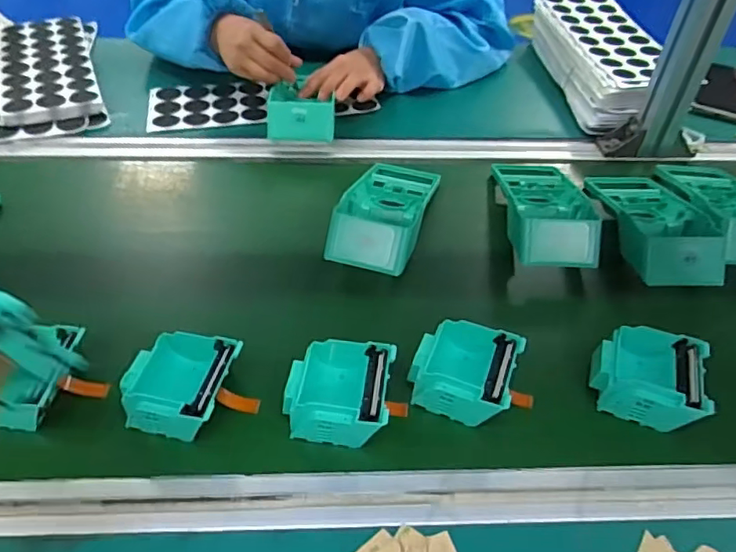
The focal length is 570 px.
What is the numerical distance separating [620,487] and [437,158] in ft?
1.394

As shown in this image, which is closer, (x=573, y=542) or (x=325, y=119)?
(x=573, y=542)

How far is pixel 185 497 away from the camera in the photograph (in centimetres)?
40.4

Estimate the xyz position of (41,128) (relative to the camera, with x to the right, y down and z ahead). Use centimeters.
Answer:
(-40.5, -18.3, 71.1)

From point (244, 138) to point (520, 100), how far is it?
0.409 metres

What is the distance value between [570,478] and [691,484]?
3.49 inches

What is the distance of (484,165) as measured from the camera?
0.684m

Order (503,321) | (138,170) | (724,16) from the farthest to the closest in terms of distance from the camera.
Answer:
(138,170), (724,16), (503,321)

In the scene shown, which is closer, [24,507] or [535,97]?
[24,507]

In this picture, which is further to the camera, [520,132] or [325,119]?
[520,132]

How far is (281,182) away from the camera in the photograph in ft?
2.433

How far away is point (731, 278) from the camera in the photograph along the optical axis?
0.562 m

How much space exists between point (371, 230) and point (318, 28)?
1.493ft

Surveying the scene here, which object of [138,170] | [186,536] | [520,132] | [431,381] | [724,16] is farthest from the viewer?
[520,132]

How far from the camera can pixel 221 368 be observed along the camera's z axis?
0.435 m

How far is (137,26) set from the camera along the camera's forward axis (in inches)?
31.55

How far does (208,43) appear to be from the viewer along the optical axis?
731mm

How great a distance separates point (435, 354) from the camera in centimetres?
46.2

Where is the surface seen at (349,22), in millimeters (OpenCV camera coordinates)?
(-28, -376, 845)

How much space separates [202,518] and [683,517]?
330 mm

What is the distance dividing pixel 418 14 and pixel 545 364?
0.518 m

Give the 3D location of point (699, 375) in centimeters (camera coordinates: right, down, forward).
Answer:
(26.0, 7.8, 44.4)

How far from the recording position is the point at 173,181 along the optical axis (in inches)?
27.00
